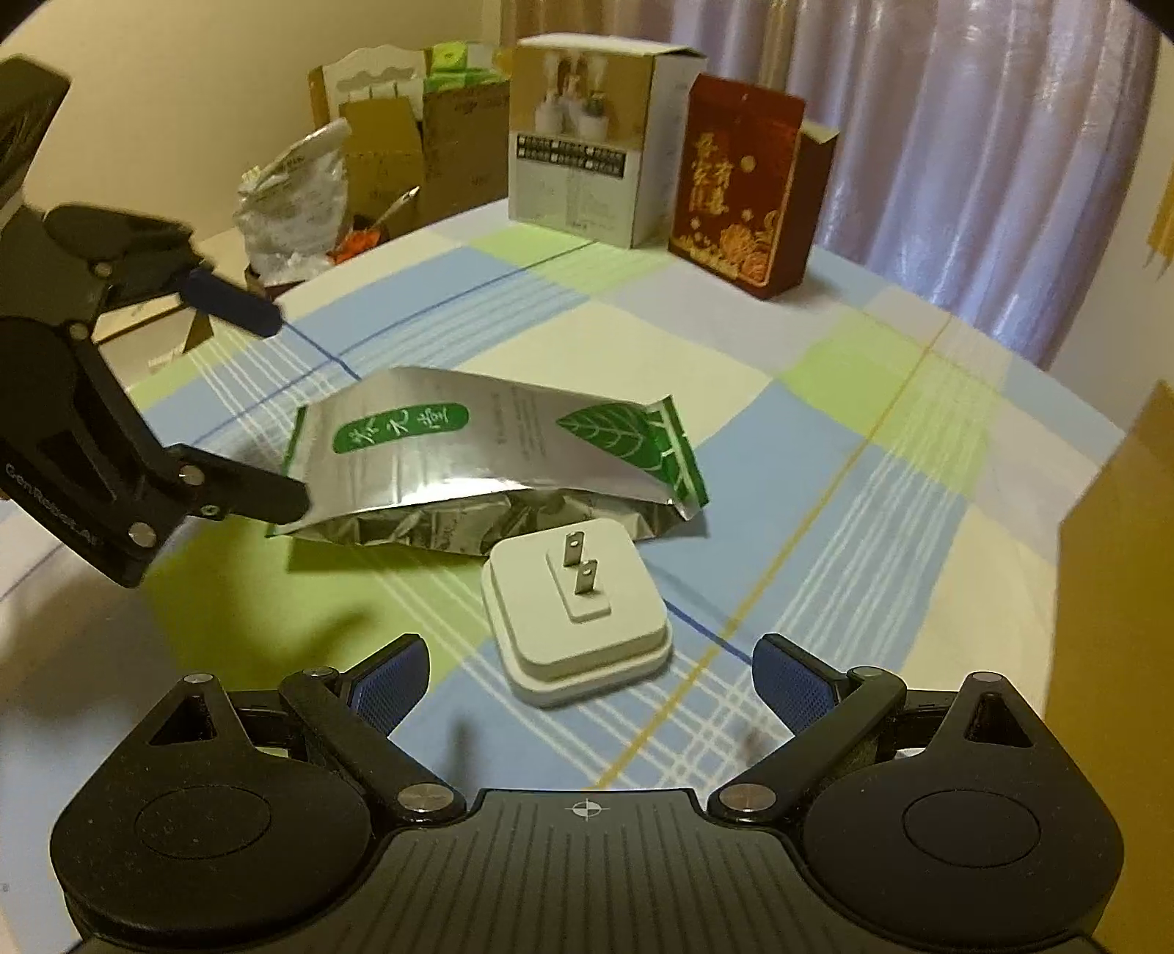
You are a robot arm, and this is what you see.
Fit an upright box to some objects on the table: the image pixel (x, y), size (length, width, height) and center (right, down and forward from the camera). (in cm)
white power adapter: [575, 611], [5.9, 5.7, 3.5], [-0.5, 4.8, 19.4] cm

